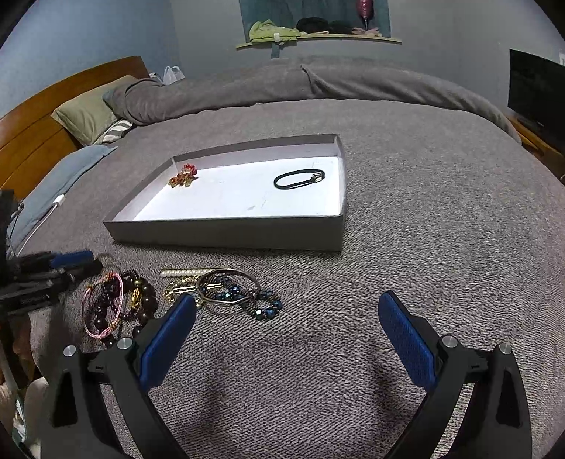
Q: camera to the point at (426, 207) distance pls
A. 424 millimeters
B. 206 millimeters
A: B. 206 millimeters
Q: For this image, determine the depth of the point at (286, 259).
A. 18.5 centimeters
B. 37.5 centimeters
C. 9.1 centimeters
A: A. 18.5 centimeters
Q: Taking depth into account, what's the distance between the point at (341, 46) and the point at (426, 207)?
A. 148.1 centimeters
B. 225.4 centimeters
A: B. 225.4 centimeters
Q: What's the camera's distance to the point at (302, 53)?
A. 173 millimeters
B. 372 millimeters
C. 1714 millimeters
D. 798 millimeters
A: C. 1714 millimeters
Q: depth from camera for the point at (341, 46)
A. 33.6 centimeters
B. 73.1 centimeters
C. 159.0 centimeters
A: C. 159.0 centimeters
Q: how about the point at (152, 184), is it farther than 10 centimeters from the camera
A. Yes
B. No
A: A. Yes
